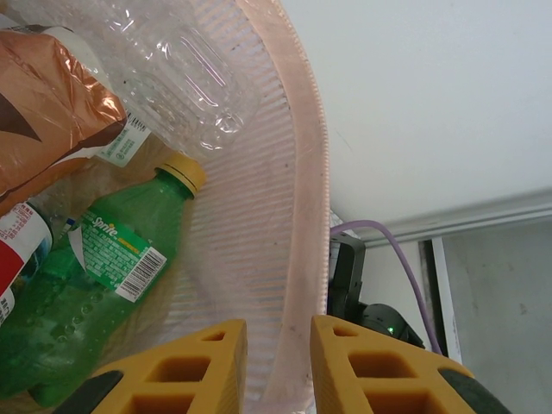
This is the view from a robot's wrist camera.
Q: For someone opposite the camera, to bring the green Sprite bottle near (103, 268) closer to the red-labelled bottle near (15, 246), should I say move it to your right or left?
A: Right
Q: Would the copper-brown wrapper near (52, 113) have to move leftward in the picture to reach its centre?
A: No
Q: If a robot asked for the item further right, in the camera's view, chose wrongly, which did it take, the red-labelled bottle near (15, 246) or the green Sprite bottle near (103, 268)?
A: The red-labelled bottle
